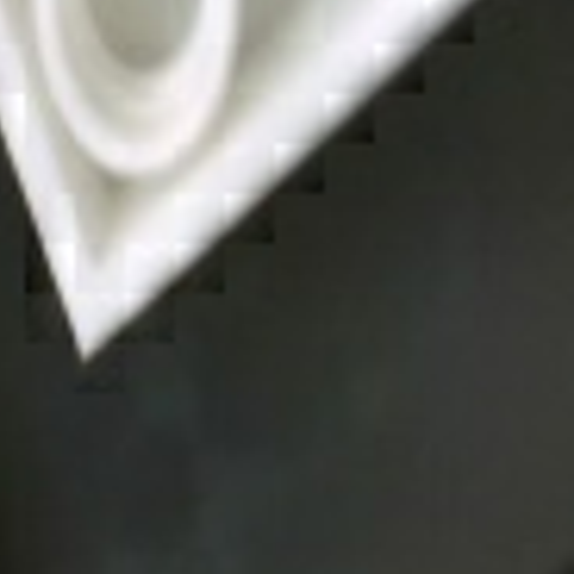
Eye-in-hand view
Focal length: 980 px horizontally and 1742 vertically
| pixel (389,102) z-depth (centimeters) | 19.0 |
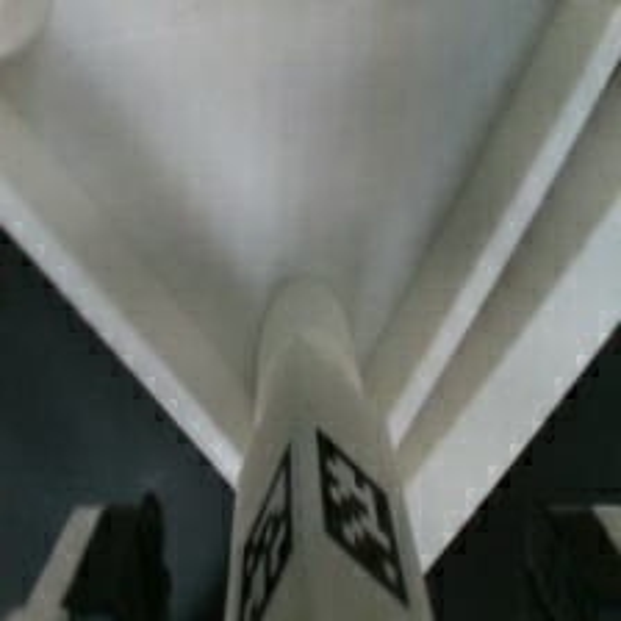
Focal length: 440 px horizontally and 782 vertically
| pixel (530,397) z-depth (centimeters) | 13.4 |
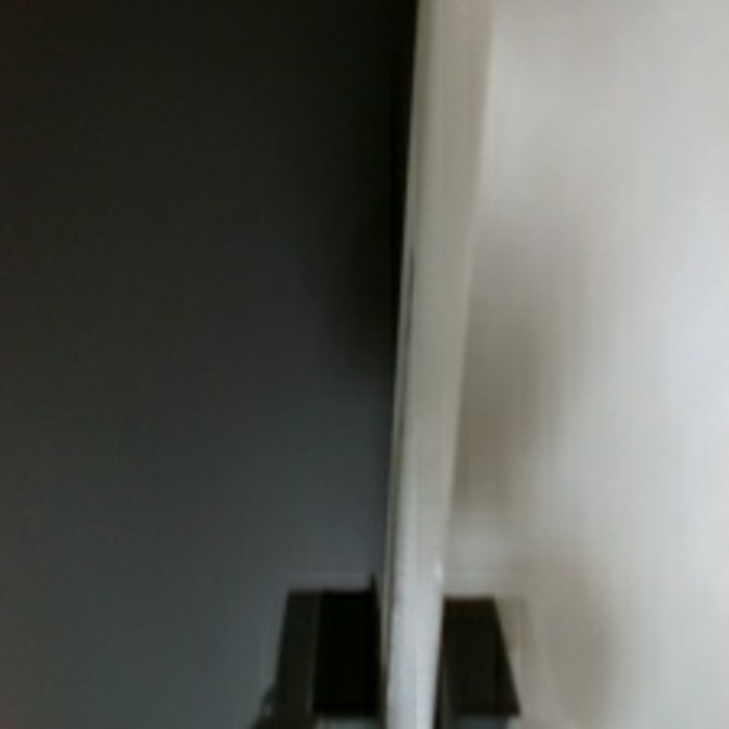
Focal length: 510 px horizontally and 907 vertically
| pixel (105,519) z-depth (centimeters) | 12.6 |
